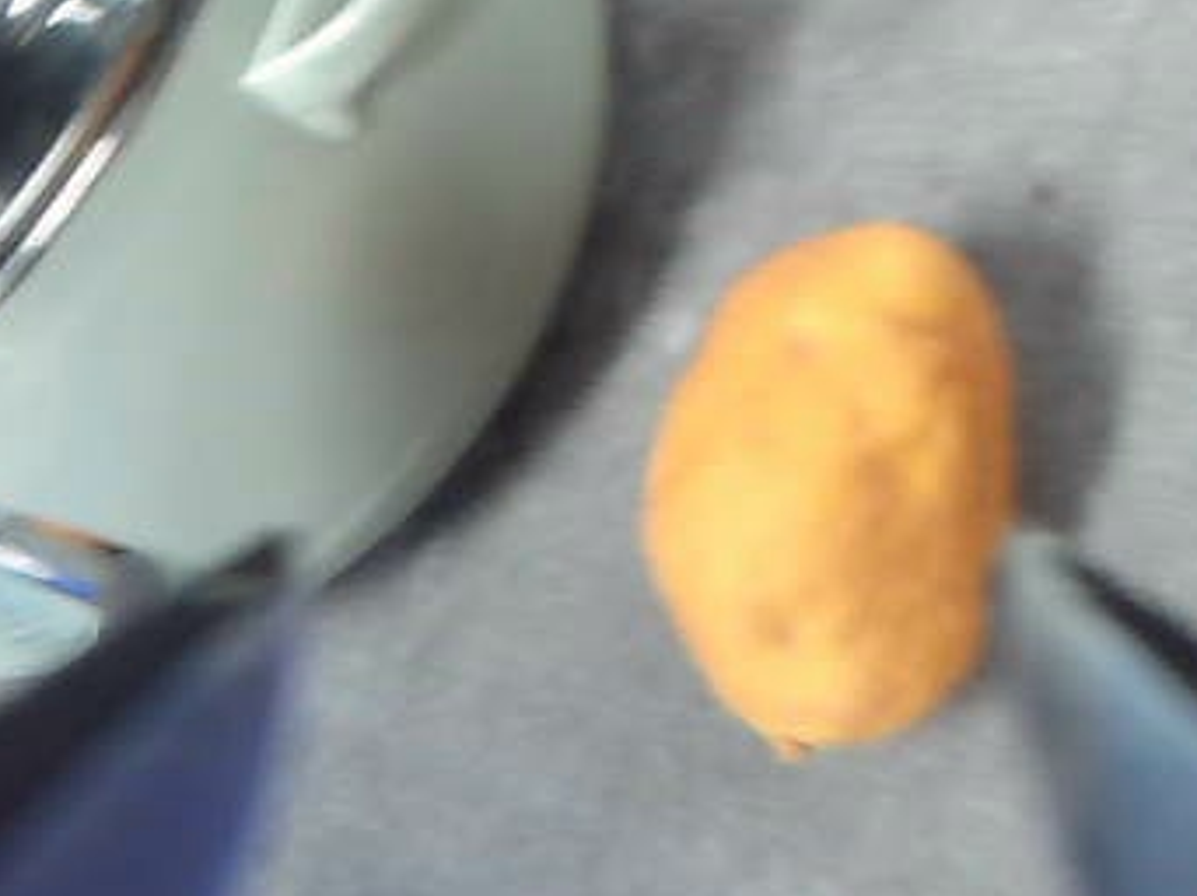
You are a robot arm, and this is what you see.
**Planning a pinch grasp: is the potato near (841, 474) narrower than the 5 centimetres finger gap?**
no

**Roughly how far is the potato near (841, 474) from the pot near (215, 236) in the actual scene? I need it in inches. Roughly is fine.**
5

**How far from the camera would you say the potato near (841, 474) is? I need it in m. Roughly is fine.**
0.27

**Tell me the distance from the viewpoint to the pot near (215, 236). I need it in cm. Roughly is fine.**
28

